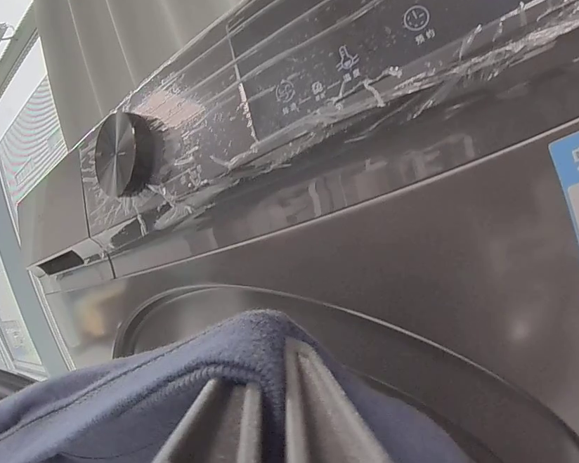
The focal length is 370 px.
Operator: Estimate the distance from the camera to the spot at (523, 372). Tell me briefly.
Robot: Its depth is about 15.8cm.
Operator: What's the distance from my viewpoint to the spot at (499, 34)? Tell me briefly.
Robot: 11.0cm or so.
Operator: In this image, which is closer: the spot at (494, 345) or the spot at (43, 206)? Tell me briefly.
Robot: That's the spot at (494, 345).
